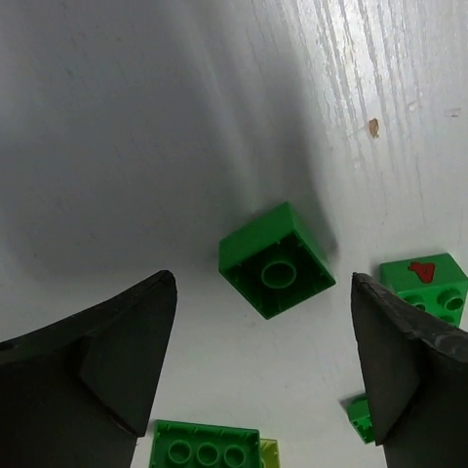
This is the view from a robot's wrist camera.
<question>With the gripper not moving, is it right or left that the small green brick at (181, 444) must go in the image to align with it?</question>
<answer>Right</answer>
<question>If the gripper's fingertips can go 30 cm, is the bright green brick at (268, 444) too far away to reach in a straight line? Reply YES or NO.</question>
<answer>NO</answer>
